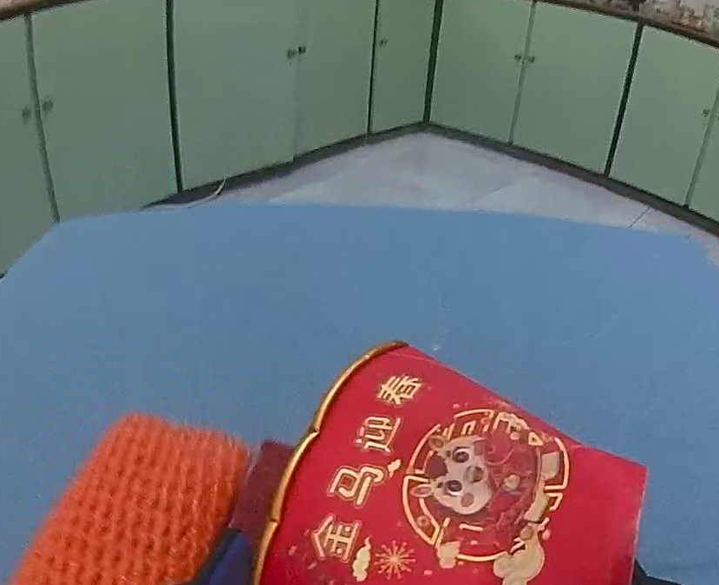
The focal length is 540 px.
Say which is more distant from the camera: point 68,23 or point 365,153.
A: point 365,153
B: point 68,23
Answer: A: point 365,153
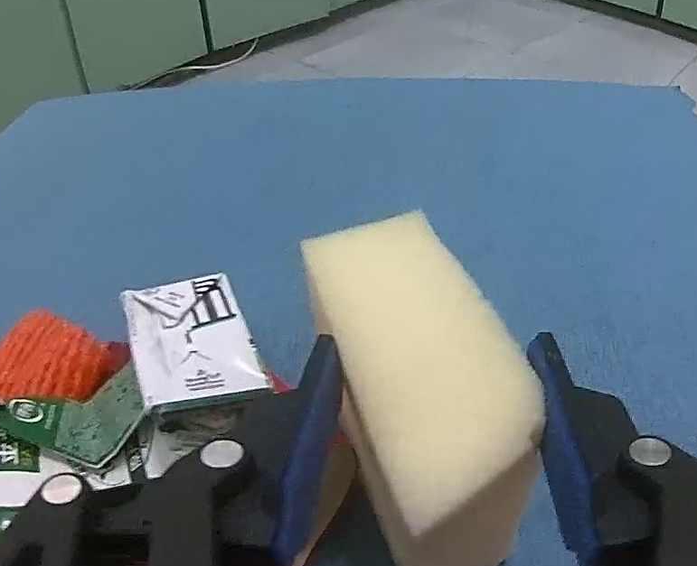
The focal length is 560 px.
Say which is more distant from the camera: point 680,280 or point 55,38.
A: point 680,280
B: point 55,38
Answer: B: point 55,38
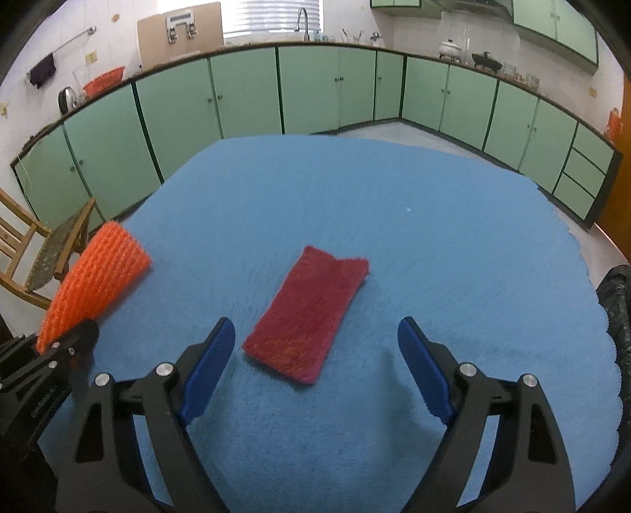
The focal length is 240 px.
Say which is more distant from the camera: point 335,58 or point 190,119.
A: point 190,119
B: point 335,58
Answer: B: point 335,58
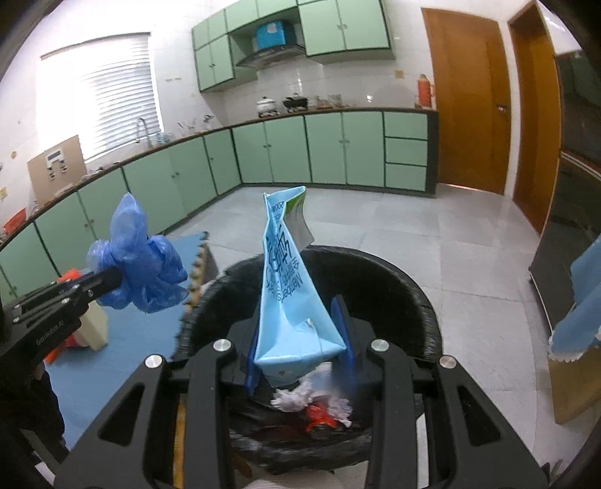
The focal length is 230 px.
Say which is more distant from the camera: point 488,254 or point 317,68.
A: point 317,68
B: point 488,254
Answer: A: point 317,68
